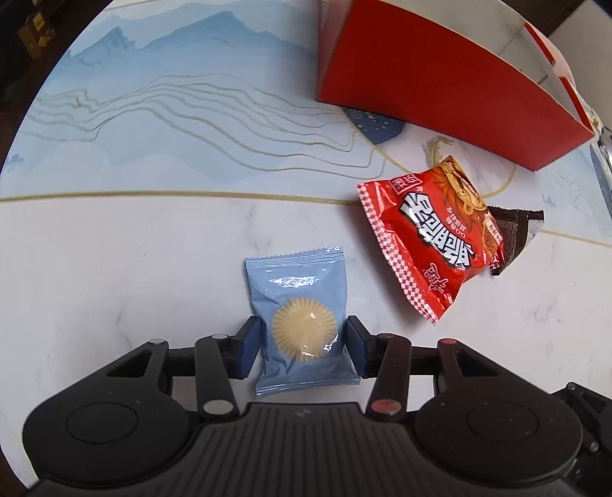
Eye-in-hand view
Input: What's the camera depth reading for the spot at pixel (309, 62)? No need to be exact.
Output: 221 millimeters
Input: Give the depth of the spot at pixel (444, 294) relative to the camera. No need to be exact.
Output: 171 millimeters
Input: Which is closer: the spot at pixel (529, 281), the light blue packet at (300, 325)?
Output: the light blue packet at (300, 325)
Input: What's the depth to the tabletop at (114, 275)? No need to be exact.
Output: 157 millimeters
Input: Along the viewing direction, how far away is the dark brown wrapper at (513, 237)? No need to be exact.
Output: 183 millimeters
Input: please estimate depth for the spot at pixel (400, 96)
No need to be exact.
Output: 193 millimeters
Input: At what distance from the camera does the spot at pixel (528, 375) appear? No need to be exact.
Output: 196 millimeters
